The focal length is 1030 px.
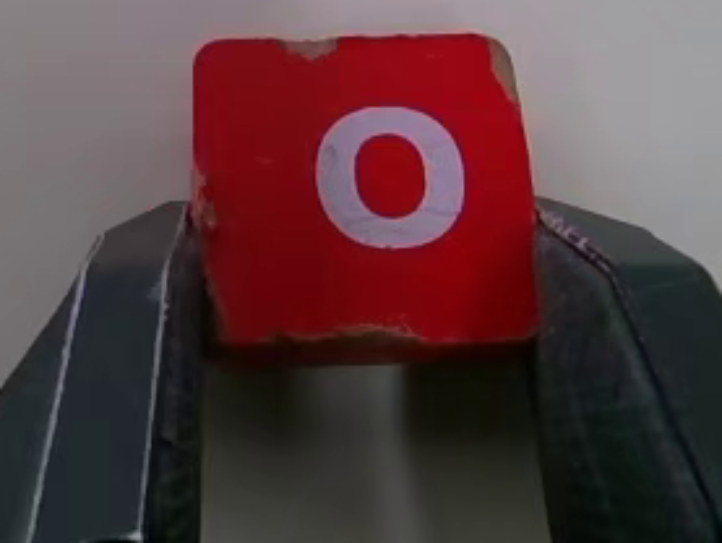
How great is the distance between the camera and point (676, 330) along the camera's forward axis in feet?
0.25

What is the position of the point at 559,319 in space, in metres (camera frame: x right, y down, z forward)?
(0.016, 0.004, 0.090)

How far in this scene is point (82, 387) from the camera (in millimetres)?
70

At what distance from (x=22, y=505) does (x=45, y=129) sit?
5.5cm

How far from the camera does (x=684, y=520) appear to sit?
69mm

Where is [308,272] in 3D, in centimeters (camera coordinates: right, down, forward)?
(-0.5, 0.0, 9.4)

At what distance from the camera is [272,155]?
0.10 metres

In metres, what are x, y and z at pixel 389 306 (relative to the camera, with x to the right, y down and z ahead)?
(0.002, 0.003, 0.094)

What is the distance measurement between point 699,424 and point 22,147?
0.07m

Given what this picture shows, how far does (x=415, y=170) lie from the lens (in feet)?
0.32

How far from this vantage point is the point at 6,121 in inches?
4.22

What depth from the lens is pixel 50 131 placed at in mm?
107

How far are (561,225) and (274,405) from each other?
0.104ft

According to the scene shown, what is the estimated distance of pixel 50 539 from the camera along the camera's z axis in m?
0.06

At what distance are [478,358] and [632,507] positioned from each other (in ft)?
0.08

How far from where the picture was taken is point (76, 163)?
10.6 centimetres

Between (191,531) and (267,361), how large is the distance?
24 mm
